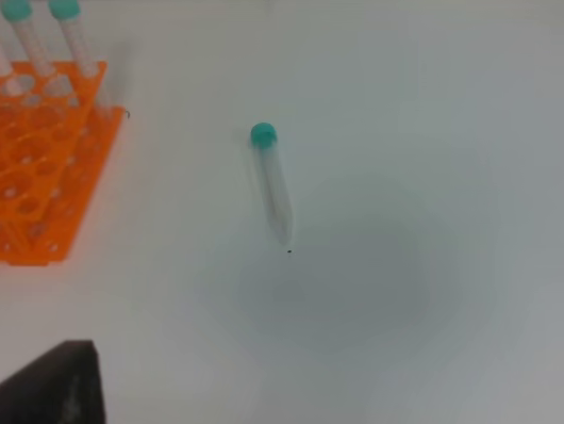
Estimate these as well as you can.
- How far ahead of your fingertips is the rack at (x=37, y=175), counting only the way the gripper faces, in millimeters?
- 338 mm
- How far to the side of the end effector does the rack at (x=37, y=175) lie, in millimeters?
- 197 mm to the left
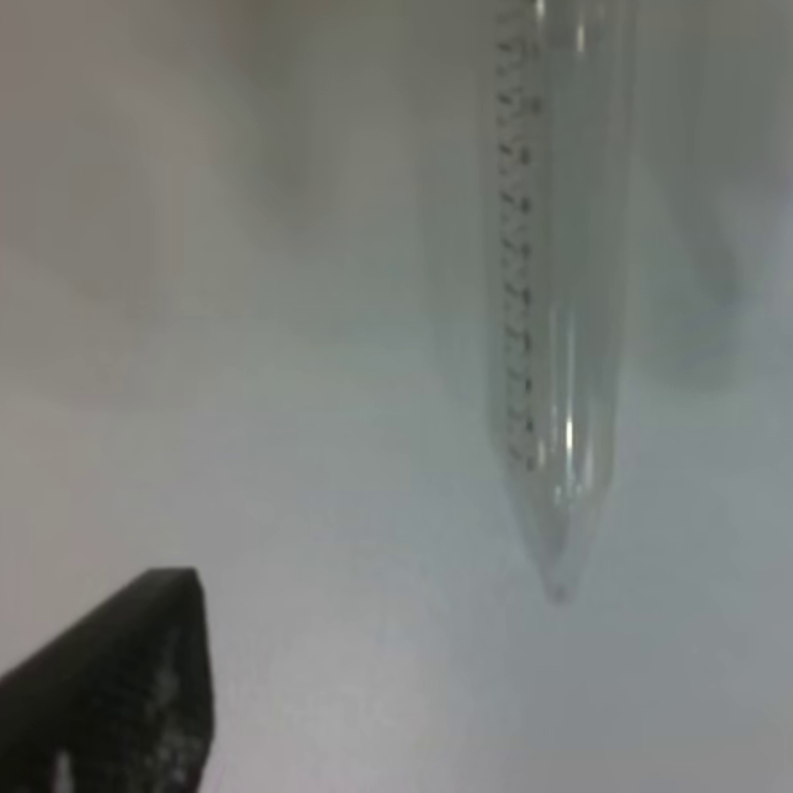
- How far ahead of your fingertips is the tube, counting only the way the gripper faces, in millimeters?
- 50 mm
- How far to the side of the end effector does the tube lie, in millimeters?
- 4 mm to the right
